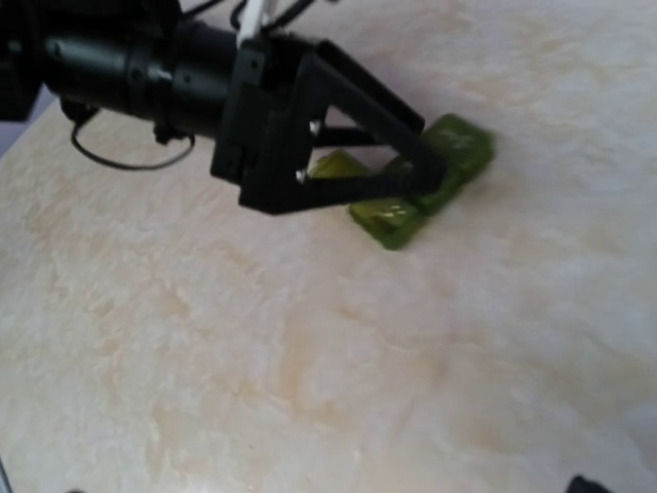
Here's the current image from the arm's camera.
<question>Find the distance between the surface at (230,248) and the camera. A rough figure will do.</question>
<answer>Somewhere near 0.36 m.</answer>
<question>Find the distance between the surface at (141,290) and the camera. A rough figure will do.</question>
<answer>Somewhere near 0.37 m.</answer>
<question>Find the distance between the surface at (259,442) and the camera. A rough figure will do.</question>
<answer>Somewhere near 0.27 m.</answer>
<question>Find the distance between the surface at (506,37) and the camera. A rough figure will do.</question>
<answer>Somewhere near 0.36 m.</answer>
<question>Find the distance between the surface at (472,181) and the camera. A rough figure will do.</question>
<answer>Somewhere near 0.30 m.</answer>
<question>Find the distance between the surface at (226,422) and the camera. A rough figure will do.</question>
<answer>Somewhere near 0.29 m.</answer>
